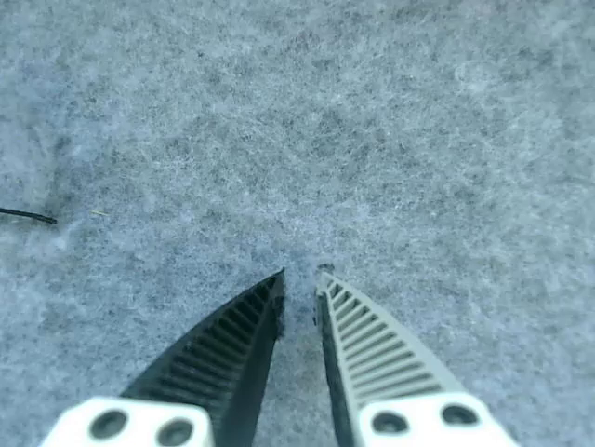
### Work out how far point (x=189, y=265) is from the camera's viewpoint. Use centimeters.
It's about 13.8 cm away.

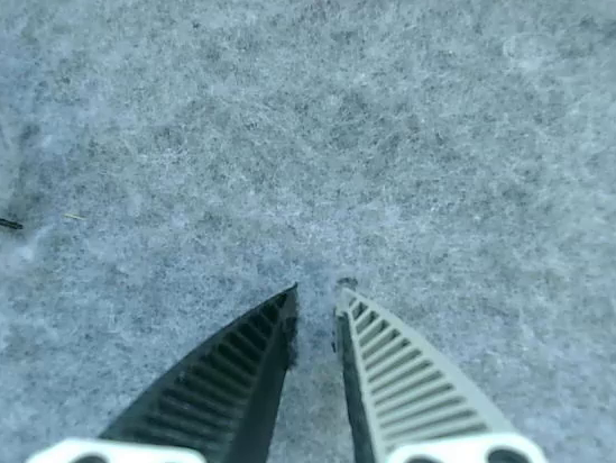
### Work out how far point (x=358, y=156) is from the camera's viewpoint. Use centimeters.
It's about 13.4 cm away.

